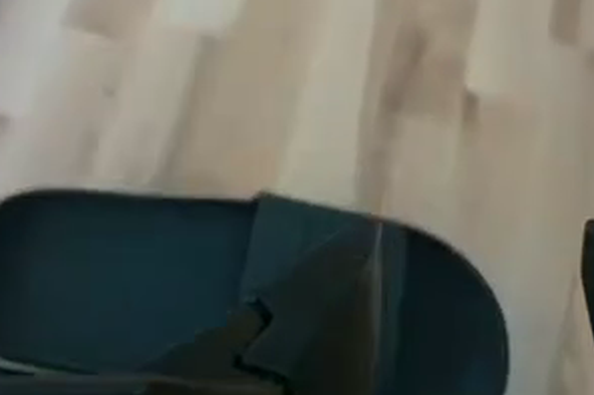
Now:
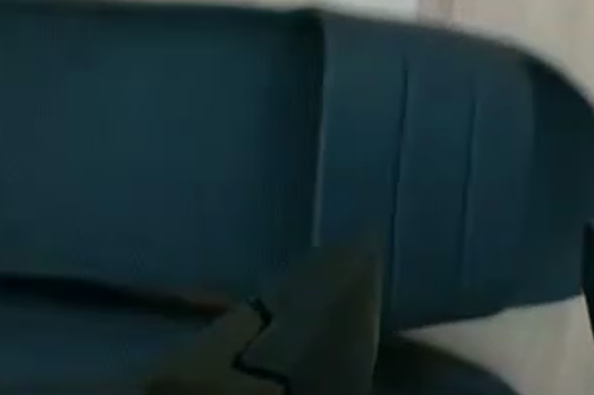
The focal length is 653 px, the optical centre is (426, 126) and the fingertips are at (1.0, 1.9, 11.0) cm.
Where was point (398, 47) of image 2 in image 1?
[302, 214]
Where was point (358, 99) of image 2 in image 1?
[271, 248]
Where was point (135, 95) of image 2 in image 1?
[152, 253]
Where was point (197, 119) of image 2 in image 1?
[186, 270]
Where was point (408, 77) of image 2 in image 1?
[307, 236]
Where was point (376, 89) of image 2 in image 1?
[290, 240]
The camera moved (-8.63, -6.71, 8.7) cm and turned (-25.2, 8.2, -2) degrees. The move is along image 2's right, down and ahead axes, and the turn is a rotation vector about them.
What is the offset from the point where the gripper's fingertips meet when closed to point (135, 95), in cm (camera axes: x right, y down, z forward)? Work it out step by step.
In image 1: (152, 253)
Lens distortion: small
With the camera's turn undone = (152, 253) rotated by (25.2, -8.2, 2) degrees = (28, -54)
Disparity in y = -54 − 95 = -149 px
Pixels from centre = -54 − 126 = -180 px
Depth = (focal length × move down − pixels from centre × move ahead) ÷ disparity = (653 × (-6.71) − (-180) × 8.7) ÷ (-149) = (-4381.63 − (-1566)) ÷ (-149) = -2815.63 ÷ (-149) = 18.9 cm
Right of the camera = (x − centre x) × depth ÷ focal length = (135 − 426) × 18.9 ÷ 653 = -8.4 cm
Down from the camera = (y − centre y) × depth ÷ focal length = (95 − 126) × 18.9 ÷ 653 = -0.9 cm
From the fingertips = (right, down, depth) − fingertips = (-8.4, -0.9, 18.9) − (1.0, 1.9, 11.0) = (-9.4, -2.8, 7.9) cm
Between the fingers? no
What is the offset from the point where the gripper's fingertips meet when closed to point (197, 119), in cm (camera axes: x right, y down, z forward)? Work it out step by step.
In image 1: (186, 270)
Lens distortion: small
With the camera's turn undone = (186, 270) rotated by (25.2, -8.2, 2) degrees = (71, -34)
Disparity in y = -34 − 119 = -153 px
Pixels from centre = -34 − 126 = -160 px
Depth = (focal length × move down − pixels from centre × move ahead) ÷ disparity = (653 × (-6.71) − (-160) × 8.7) ÷ (-153) = (-4381.63 − (-1392)) ÷ (-153) = -2989.63 ÷ (-153) = 19.5 cm
Right of the camera = (x − centre x) × depth ÷ focal length = (197 − 426) × 19.5 ÷ 653 = -6.8 cm
Down from the camera = (y − centre y) × depth ÷ focal length = (119 − 126) × 19.5 ÷ 653 = -0.2 cm
From the fingertips = (right, down, depth) − fingertips = (-6.8, -0.2, 19.5) − (1.0, 1.9, 11.0) = (-7.8, -2.1, 8.5) cm
Between the fingers? no
